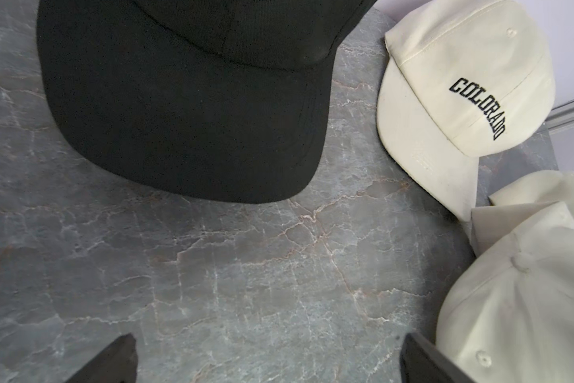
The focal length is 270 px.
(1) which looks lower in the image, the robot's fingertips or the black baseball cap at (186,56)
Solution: The robot's fingertips.
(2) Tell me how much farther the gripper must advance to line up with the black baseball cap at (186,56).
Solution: 11.6 cm.
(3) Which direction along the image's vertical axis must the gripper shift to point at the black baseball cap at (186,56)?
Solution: Up.
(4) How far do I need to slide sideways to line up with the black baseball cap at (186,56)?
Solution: Left: 4.5 cm.
